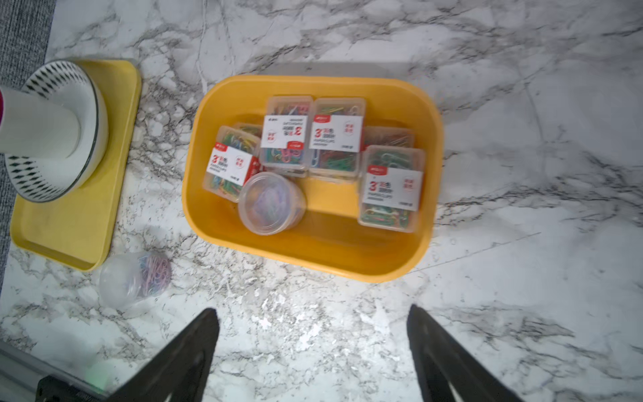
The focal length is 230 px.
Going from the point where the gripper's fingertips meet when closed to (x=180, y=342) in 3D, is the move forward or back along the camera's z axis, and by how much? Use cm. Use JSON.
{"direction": "back", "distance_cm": 2.1}

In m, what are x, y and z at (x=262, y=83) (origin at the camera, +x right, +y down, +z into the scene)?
(-0.052, -0.106, 0.230)

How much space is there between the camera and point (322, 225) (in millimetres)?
264

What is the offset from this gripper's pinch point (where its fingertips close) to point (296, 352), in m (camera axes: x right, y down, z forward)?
(-0.020, 0.119, 0.165)

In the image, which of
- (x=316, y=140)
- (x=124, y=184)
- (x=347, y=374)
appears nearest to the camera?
(x=316, y=140)

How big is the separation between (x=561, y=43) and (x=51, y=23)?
80.7 centimetres

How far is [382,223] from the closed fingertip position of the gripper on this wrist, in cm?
13.0

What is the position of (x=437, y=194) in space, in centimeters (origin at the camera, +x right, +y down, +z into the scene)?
(10.0, -0.1, 18.1)

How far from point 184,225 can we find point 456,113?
14.32 inches

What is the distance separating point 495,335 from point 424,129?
19.7 cm

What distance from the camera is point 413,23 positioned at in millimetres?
263

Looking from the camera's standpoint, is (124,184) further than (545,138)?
Yes

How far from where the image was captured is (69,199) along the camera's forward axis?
1.194 feet

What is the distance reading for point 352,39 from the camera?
28.0 centimetres

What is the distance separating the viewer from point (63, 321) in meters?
0.347

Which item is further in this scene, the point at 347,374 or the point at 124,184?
the point at 124,184

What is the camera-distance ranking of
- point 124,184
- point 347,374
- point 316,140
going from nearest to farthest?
point 316,140 < point 347,374 < point 124,184

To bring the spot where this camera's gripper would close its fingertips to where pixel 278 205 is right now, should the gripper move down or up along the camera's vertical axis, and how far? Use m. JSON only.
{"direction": "up", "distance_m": 0.041}

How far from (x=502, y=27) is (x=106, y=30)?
587 millimetres

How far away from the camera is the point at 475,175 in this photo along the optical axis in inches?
9.20

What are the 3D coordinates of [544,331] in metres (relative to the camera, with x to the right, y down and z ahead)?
(0.215, 0.118, 0.209)

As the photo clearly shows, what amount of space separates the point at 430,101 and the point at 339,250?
0.157m

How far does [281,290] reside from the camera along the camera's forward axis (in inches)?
10.69

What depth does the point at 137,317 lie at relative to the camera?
31.7cm

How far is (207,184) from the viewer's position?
248 millimetres

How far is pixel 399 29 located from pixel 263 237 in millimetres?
276
